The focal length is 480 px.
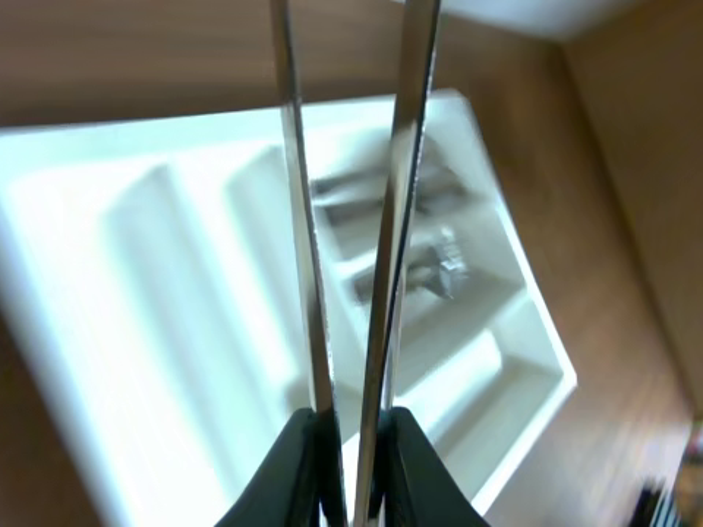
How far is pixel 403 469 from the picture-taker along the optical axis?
0.068 meters

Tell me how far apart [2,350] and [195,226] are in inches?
4.93

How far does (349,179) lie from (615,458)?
0.520 m

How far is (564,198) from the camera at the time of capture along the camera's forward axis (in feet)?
2.336

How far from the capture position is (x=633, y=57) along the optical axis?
80.8cm

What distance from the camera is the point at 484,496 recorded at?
35.3 centimetres

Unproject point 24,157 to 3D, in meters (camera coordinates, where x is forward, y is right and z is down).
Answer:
(0.217, -0.149, -0.049)

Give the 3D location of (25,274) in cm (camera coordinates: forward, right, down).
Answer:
(21.3, -14.6, 0.5)

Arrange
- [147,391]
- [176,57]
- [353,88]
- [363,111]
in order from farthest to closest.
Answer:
[353,88] → [363,111] → [176,57] → [147,391]

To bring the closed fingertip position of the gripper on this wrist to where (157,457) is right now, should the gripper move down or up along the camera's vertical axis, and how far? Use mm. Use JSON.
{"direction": "down", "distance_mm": 74}

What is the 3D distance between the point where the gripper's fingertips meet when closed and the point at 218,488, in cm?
22.4

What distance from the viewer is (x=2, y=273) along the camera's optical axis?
23.8 centimetres

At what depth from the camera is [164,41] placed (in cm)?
33.6

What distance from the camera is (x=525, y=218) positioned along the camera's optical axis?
0.612 metres

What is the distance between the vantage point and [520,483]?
47.0 cm

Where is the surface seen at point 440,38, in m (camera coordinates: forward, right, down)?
(0.586, 0.110, -0.278)

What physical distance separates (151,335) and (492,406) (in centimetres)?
32.9

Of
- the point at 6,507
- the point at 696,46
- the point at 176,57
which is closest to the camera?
the point at 6,507

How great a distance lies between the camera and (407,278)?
431mm

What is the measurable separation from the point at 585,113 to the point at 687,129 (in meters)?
0.165

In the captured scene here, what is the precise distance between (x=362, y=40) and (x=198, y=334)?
13.73 inches

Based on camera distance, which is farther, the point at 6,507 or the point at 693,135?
the point at 693,135

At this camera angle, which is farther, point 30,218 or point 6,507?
point 30,218

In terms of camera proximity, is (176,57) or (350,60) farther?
(350,60)

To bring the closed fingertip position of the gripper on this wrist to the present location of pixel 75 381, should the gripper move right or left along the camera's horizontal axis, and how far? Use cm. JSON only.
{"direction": "left", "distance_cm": 12.3}

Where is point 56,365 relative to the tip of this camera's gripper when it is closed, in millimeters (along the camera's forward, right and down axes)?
(111, -128, 10)

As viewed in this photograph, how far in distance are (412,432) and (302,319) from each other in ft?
0.861
